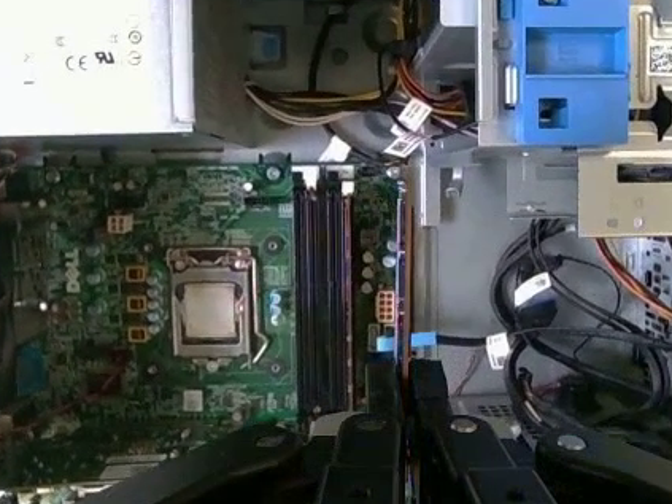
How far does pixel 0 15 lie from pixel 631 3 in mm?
233

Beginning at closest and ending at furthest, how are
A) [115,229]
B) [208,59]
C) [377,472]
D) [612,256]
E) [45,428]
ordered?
1. [377,472]
2. [208,59]
3. [612,256]
4. [115,229]
5. [45,428]

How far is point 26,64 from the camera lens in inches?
9.06

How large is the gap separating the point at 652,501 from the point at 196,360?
1.064 ft

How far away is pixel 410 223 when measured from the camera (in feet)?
1.257

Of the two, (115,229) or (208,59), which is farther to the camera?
(115,229)

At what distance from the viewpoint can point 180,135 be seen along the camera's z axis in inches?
9.74

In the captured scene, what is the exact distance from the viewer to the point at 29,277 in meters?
0.386

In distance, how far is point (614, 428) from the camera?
1.091 feet

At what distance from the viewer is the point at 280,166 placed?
14.79 inches

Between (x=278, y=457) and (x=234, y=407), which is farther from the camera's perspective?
(x=234, y=407)

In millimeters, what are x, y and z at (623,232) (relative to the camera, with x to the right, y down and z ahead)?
(108, -7, 232)

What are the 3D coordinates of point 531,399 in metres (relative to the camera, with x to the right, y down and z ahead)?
(0.106, 0.079, 0.341)

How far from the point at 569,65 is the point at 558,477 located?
0.538 feet

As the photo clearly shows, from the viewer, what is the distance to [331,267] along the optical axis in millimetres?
372

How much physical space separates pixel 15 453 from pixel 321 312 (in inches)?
7.39

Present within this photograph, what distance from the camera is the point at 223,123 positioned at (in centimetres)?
29.0

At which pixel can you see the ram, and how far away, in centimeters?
[336, 293], 37.3 centimeters
